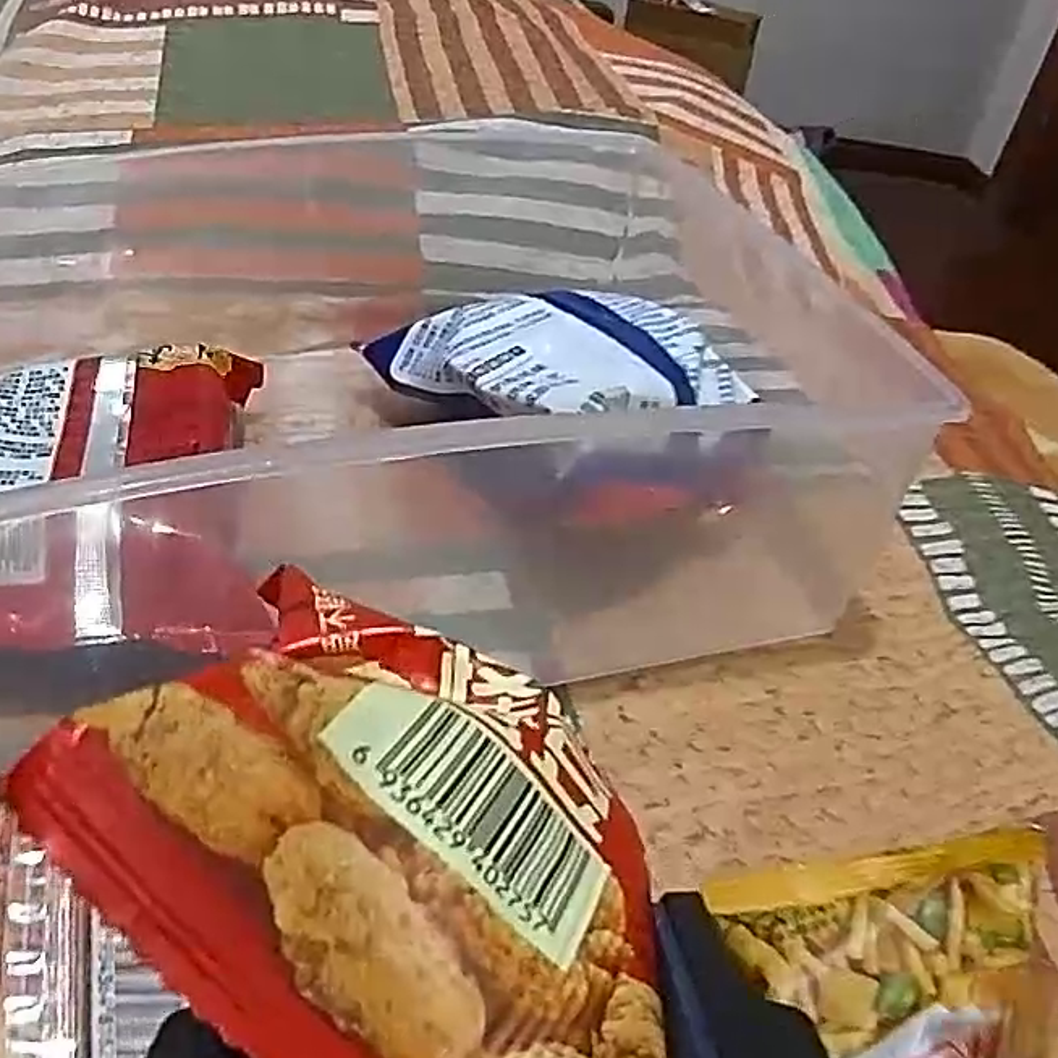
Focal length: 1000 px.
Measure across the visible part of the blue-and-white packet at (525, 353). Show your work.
Physical size ≈ 9.7 cm
Edge pixels: (366, 361), (716, 345)
Size in the image = √((716 − 366)² + (361 − 345)²) = 350 px
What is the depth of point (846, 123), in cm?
184.6
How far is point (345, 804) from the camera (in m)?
0.094
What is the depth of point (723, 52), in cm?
126.7
